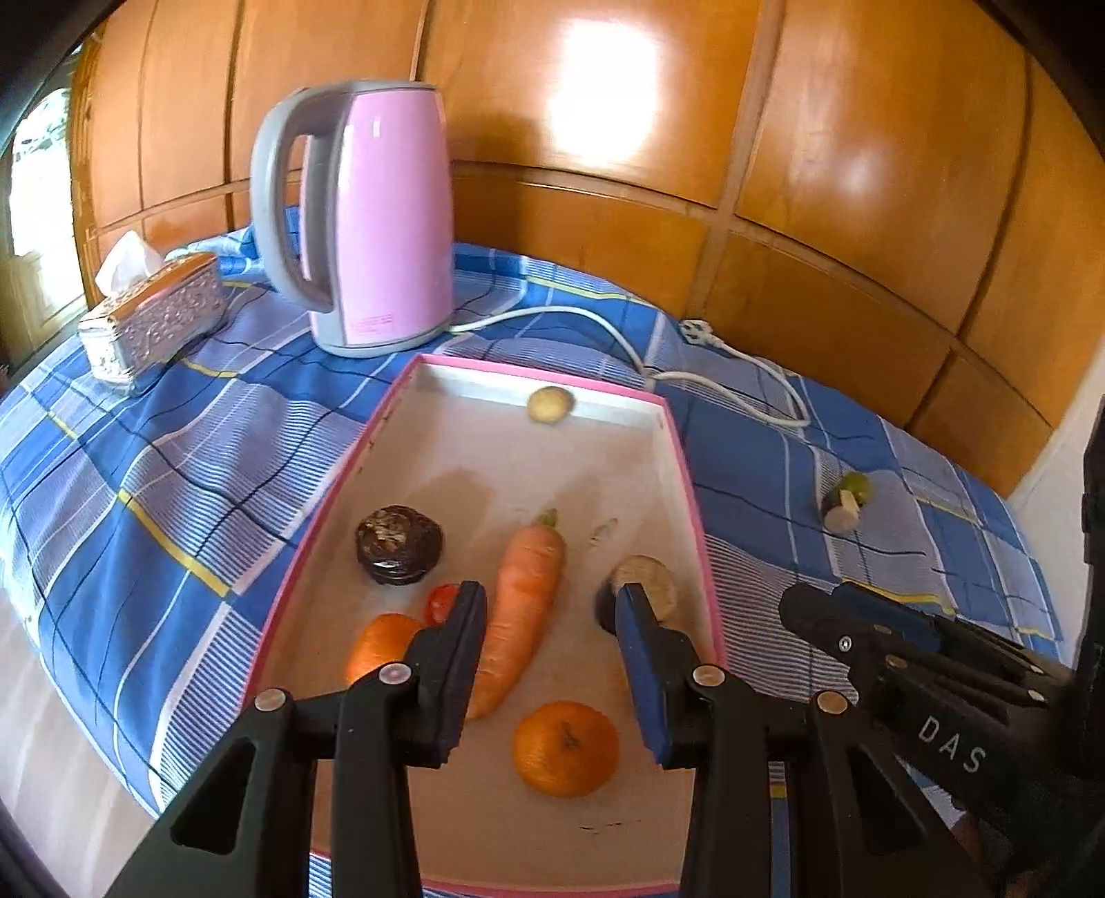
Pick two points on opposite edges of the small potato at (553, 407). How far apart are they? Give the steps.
Physical size: about 3.1 cm
Edges: (529, 395), (569, 415)
Apparent size = sqrt((569 - 529)^2 + (415 - 395)^2) = 45 px
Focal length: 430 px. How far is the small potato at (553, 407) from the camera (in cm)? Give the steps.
Depth = focal length * physical size / apparent size = 430 * 3.1 / 45 = 29.6 cm
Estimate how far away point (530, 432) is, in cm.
29.2
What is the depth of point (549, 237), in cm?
44.6
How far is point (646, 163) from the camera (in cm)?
36.2
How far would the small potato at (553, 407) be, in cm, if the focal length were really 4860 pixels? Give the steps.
Depth = focal length * physical size / apparent size = 4860 * 3.1 / 45 = 334.8 cm
